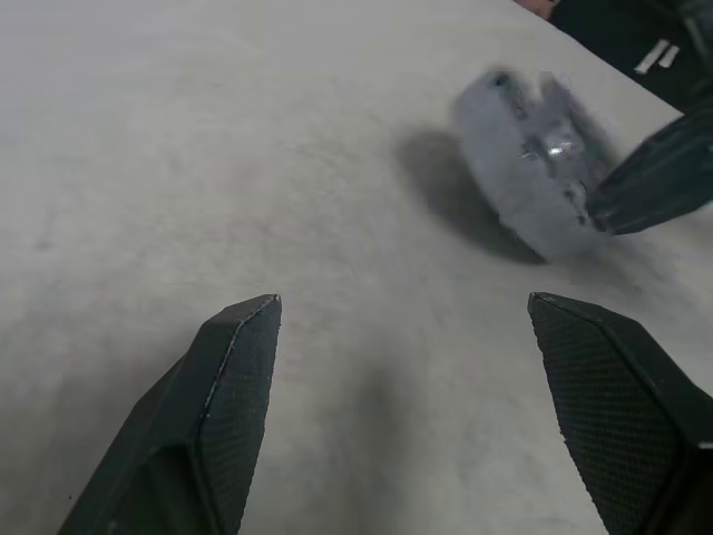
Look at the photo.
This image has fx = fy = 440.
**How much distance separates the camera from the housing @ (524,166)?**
About 17.2cm.

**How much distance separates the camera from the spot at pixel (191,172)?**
About 15.5cm.

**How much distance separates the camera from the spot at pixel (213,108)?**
About 18.5cm.

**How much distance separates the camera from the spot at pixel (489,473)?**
About 12.1cm.

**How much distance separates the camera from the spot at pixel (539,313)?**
About 10.2cm.

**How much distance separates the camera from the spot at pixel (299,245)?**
About 15.0cm.

